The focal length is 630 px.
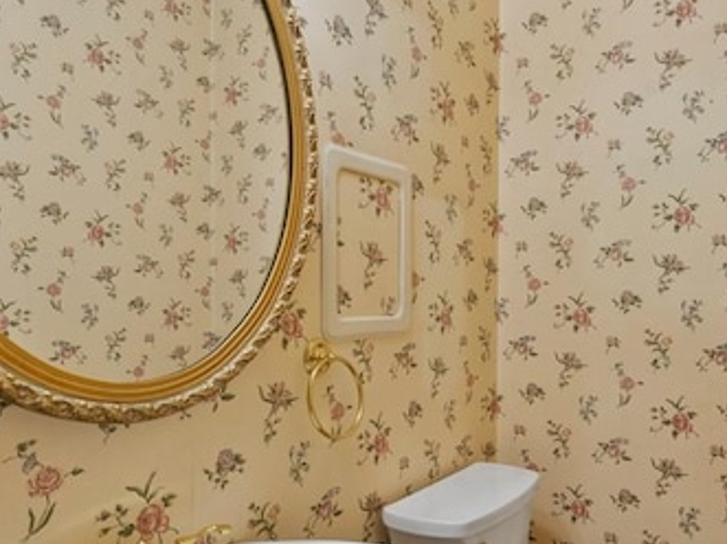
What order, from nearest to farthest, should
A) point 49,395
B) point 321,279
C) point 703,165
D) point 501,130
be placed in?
point 49,395 → point 321,279 → point 703,165 → point 501,130

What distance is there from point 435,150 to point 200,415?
81 cm

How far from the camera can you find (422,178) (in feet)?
4.69

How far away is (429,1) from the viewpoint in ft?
4.81

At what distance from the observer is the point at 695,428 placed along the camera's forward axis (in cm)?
136

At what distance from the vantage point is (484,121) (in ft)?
5.44

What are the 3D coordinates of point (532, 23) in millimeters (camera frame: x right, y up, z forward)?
(461, 669, 1681)

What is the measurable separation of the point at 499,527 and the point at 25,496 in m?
0.83

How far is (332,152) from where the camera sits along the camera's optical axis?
1.18 m

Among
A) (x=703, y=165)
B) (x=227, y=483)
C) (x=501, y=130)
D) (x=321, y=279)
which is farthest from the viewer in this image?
(x=501, y=130)

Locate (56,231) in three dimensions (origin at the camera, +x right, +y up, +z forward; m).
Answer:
(-0.35, 0.04, 0.82)

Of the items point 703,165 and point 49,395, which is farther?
point 703,165

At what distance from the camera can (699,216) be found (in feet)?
4.55

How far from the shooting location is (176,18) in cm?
96

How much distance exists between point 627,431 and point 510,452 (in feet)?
1.07

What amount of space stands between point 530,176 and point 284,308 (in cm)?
90

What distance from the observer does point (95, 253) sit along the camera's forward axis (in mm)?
858

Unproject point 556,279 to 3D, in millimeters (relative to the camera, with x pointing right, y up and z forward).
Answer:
(511, -20, 1598)

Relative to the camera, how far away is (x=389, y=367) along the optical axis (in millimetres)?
1304

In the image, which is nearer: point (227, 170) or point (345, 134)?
point (227, 170)

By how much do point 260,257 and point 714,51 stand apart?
3.78 feet

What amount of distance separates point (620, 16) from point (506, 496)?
1197 mm

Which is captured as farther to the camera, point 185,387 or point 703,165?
point 703,165
